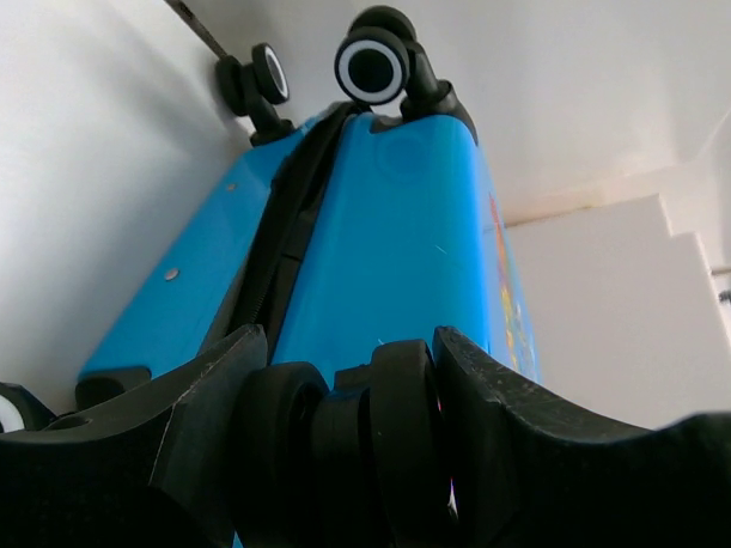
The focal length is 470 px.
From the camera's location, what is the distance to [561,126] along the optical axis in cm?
61.6

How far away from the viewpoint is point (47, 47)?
0.870 feet

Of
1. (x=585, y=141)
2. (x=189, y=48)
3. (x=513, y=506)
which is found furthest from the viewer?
(x=585, y=141)

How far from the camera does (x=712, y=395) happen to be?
679 millimetres

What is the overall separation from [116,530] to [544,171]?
2.472ft

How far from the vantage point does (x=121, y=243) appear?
288 mm

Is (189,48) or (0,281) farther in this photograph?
(189,48)

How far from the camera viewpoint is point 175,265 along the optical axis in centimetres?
30.3

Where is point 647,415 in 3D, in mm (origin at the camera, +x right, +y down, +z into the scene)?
(436, 219, 705)

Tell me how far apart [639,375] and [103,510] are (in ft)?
2.711

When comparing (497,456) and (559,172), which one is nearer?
(497,456)

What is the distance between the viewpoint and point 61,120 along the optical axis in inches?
10.46

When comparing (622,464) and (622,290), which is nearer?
(622,464)

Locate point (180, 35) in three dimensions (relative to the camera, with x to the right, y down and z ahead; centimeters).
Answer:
(-15.4, -19.7, 38.3)

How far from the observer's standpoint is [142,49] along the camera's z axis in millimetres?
338

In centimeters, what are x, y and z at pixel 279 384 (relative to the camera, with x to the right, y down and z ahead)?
(-2.0, 2.5, 10.5)

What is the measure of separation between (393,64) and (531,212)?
1.998ft

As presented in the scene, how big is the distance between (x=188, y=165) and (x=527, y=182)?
55.5 cm

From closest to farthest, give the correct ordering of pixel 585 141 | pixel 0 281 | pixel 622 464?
pixel 622 464, pixel 0 281, pixel 585 141

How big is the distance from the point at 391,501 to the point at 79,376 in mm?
220

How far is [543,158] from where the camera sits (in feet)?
2.259

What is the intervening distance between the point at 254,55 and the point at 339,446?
15.78 inches

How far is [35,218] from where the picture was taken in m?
0.240
